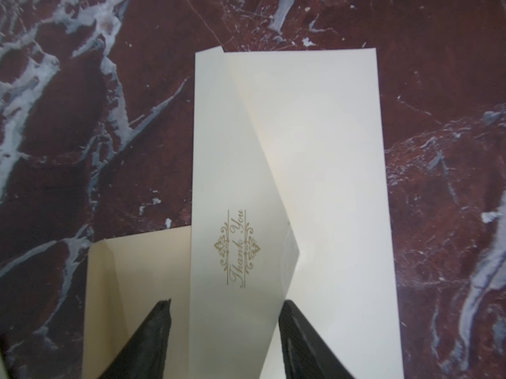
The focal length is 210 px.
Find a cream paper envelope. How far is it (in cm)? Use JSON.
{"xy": [243, 255], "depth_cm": 12.0}
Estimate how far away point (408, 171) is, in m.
0.123
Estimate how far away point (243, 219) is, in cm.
12.3
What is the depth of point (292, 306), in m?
0.089
